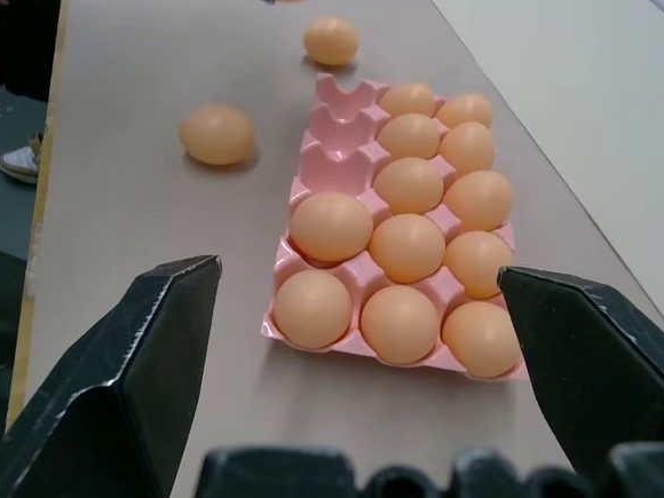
Estimate the camera's range to pixel (322, 276). Use a full sentence. -> The camera's distance to pixel (322, 276) comes out to 0.230 meters.
Could you estimate how far pixel (550, 329) is from the camera? Use a full sentence. -> From the viewpoint of this photo, pixel (550, 329) is 0.084 meters away.
Compute the norm of the vector from pixel (488, 434) to pixel (322, 276). Use a full sentence. -> distance from pixel (488, 434) to pixel (322, 276) is roughly 0.117 meters
Is pixel (341, 107) farther from the camera than pixel (36, 336), or is it the other way around? Use a full sentence. -> In this photo, of pixel (341, 107) and pixel (36, 336), the more distant one is pixel (341, 107).
What distance is pixel (346, 259) from the camera at? Use a full sentence. -> The depth of pixel (346, 259) is 0.249 meters.
How far apart are pixel (341, 107) and pixel (36, 336) in real space, point to point? Use a full sentence. -> Pixel (341, 107) and pixel (36, 336) sit about 0.256 meters from each other.
Give an estimate of the distance between pixel (346, 259) and pixel (550, 329). Use a full sentence. -> Between pixel (346, 259) and pixel (550, 329), the distance is 0.169 meters.
depth from camera for pixel (488, 434)
Use a full sentence. -> The camera is separated from pixel (488, 434) by 0.232 meters.
